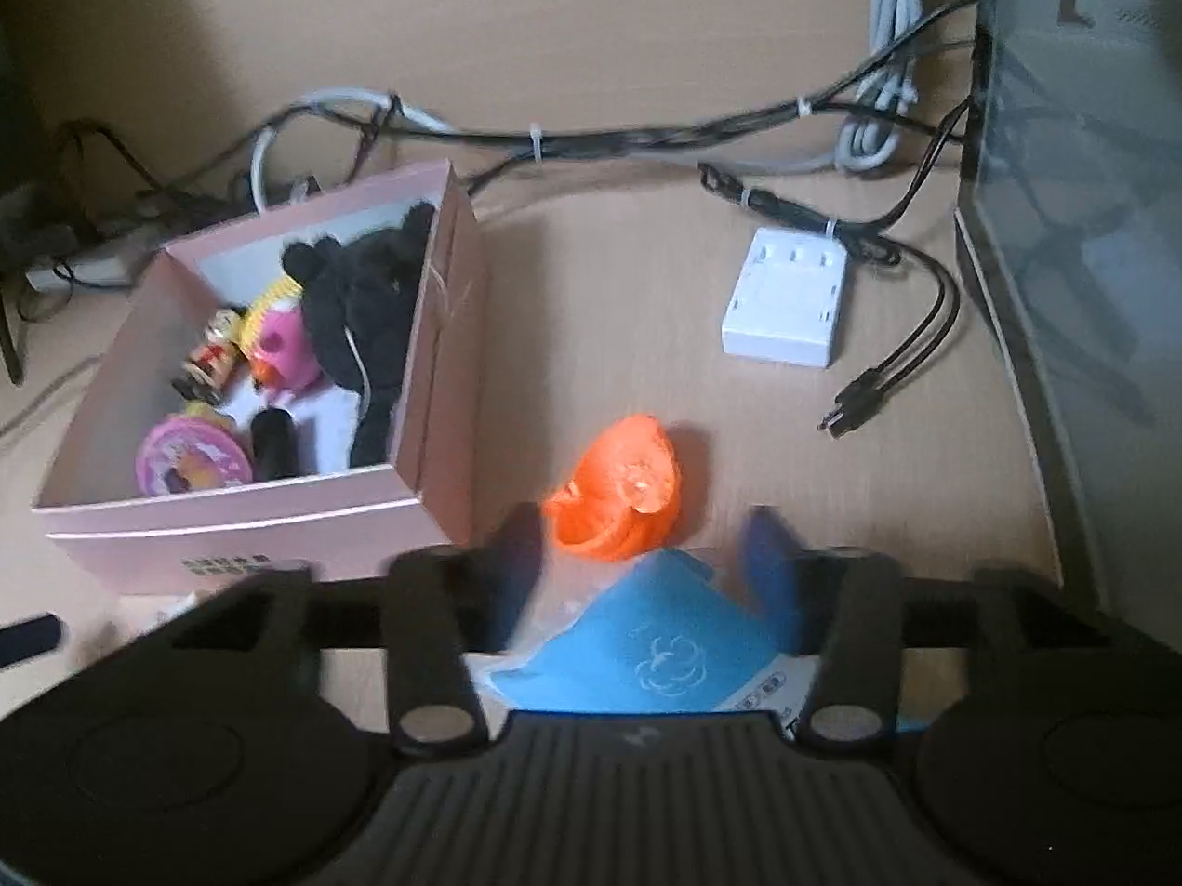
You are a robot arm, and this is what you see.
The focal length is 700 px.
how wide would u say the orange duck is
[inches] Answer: 2.0 inches.
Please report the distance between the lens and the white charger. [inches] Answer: 11.9 inches.
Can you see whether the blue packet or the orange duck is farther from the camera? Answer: The orange duck.
